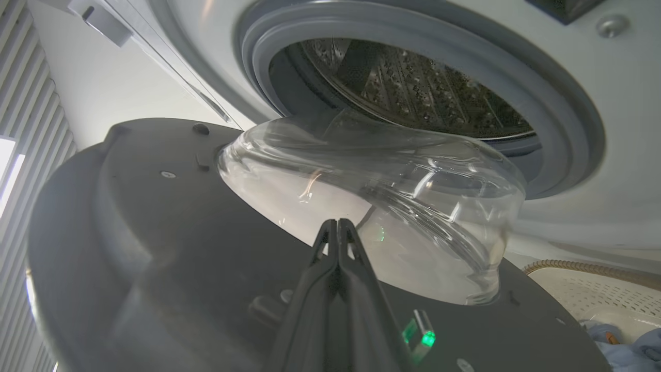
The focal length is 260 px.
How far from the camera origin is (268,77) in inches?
10.13

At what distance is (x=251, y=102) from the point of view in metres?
0.332

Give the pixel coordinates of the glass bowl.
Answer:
(372, 196)

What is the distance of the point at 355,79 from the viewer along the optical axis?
14.30 inches

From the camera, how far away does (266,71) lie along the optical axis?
24.5cm

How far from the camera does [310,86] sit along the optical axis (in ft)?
1.056

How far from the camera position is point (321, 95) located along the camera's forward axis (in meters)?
0.334

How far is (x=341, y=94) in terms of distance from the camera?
0.347 meters

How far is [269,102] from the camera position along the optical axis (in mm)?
304
